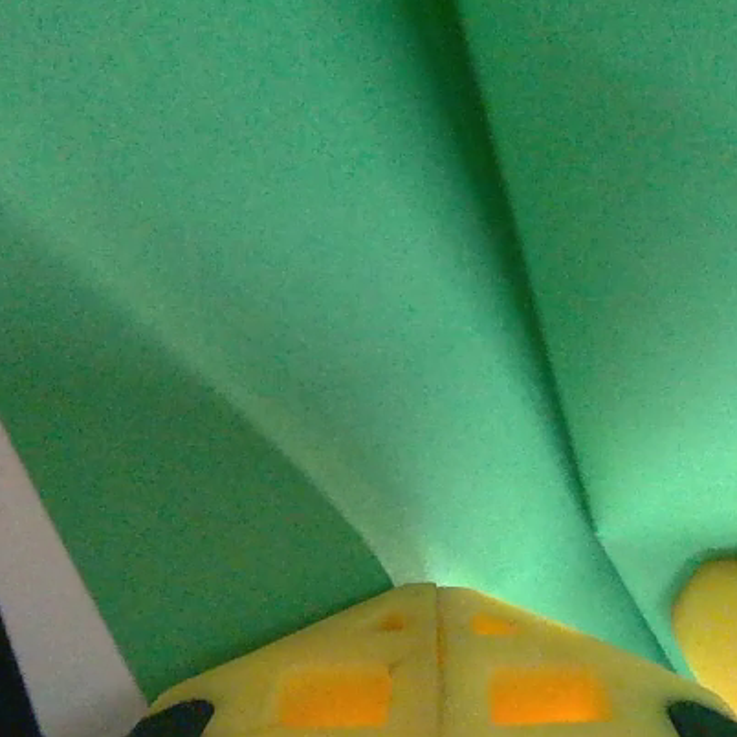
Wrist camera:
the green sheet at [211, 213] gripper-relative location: left by 1.9cm, then up by 5.6cm, then back by 0.6cm
